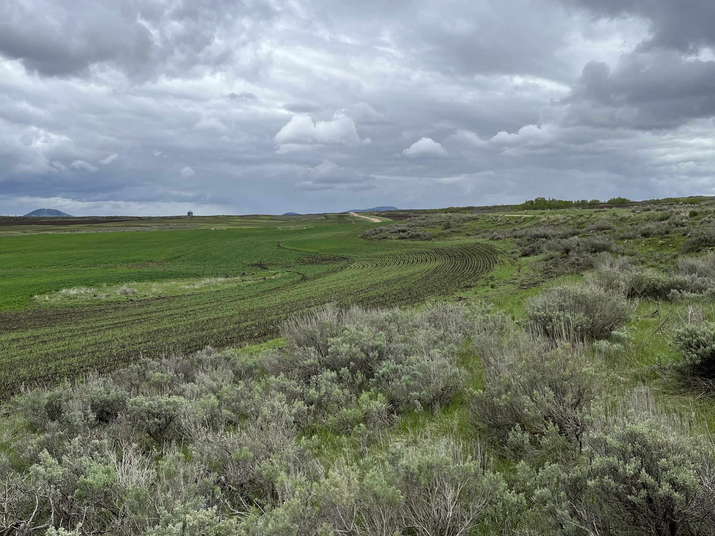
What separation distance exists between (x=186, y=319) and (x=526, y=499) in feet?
55.6

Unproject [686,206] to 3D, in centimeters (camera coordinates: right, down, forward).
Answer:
(4198, -781, 4891)

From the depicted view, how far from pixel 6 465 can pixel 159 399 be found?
1.85 m

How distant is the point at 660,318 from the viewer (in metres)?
8.86

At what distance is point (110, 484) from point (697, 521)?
5.37 m

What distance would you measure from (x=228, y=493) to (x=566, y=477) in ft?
11.3

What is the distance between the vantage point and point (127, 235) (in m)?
77.9

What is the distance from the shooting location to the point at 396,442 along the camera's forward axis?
524cm

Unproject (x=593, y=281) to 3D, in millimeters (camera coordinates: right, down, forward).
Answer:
(7641, 424, 12623)

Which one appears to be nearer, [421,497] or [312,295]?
[421,497]

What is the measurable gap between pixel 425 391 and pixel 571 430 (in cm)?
224

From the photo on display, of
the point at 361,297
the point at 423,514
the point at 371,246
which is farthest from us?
the point at 371,246

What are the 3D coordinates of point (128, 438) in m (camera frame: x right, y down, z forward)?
(-3.25, 2.44, 5.94)

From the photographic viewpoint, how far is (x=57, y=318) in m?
19.7

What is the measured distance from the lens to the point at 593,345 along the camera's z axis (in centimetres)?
747

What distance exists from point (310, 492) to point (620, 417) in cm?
293

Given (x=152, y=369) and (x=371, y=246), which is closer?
(x=152, y=369)

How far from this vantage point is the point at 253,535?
349 cm

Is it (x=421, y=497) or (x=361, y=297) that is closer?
(x=421, y=497)

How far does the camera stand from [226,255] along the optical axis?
4405 centimetres

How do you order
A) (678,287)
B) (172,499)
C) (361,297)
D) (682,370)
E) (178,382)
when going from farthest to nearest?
(361,297)
(678,287)
(178,382)
(682,370)
(172,499)

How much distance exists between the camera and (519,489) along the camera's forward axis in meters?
3.78

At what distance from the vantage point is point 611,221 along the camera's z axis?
125 feet
